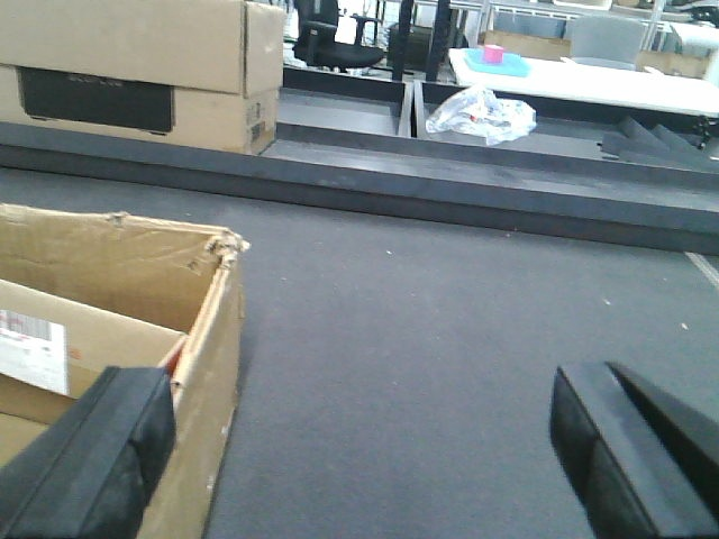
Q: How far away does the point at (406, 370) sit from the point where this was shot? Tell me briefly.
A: The distance from the camera to the point at (406, 370) is 599 mm.
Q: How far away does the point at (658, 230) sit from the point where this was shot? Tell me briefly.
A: The distance from the camera to the point at (658, 230) is 883 mm.
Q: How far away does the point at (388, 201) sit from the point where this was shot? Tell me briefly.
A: The distance from the camera to the point at (388, 201) is 892 mm.
